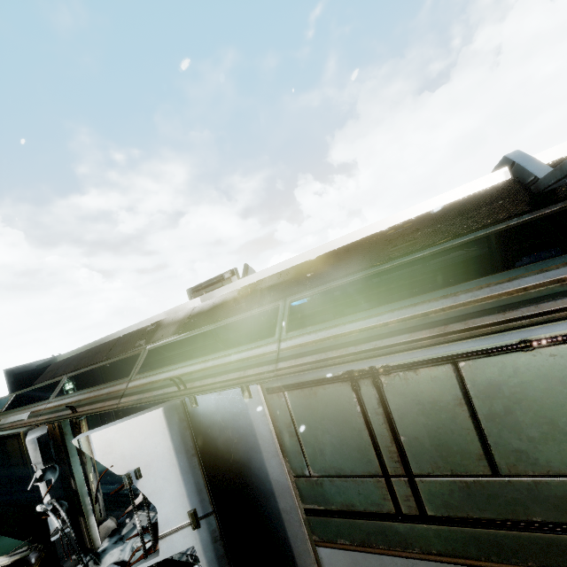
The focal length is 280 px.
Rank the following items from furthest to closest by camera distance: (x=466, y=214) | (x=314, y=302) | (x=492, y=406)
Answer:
(x=314, y=302), (x=466, y=214), (x=492, y=406)

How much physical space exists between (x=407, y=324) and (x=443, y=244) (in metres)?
1.15

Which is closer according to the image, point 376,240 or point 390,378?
point 390,378

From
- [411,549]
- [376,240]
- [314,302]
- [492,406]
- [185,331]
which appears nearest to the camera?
[492,406]

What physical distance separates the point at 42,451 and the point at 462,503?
773cm

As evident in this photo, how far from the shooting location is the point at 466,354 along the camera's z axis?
93.7 inches

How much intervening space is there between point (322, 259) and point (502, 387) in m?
3.89

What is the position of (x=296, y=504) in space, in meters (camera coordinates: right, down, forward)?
(0.16, 2.70, 3.46)

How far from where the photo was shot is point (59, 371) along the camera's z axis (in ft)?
33.6

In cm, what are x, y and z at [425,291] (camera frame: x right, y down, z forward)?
(503, 27, 1003)

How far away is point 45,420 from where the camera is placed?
6.69 meters

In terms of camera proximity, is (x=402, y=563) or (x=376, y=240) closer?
(x=402, y=563)

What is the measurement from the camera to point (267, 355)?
3895mm

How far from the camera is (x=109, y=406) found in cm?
544

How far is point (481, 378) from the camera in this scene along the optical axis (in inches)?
92.3

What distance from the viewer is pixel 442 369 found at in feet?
8.11

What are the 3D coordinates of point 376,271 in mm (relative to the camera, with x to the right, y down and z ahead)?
(1223, -158, 3744)

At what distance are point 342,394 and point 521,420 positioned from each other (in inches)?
56.8

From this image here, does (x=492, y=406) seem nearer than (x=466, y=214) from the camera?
Yes

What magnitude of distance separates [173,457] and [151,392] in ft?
4.34

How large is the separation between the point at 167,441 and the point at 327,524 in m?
2.33

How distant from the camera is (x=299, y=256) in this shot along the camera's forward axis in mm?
6414

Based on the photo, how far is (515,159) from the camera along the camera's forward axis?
14.0 ft
